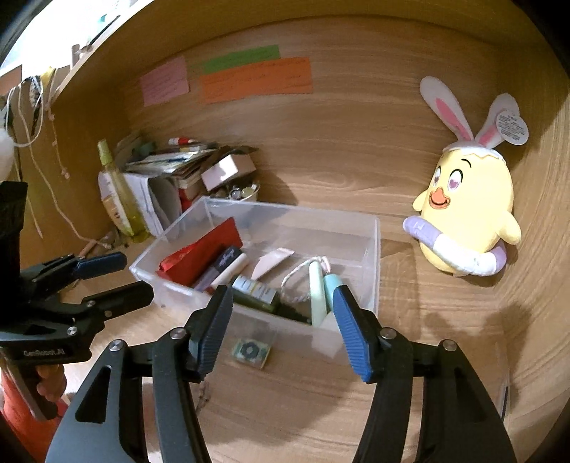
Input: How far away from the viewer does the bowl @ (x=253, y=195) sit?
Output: Estimated at 369 millimeters.
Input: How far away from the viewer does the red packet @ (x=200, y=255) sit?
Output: Estimated at 271 millimeters.
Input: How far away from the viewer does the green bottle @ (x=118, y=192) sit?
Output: Estimated at 317 millimeters.
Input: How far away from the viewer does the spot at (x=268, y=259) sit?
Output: Estimated at 303 millimeters.
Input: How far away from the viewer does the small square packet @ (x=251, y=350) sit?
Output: Estimated at 200 millimeters.
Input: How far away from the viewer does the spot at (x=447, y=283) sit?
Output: Estimated at 239 millimeters.
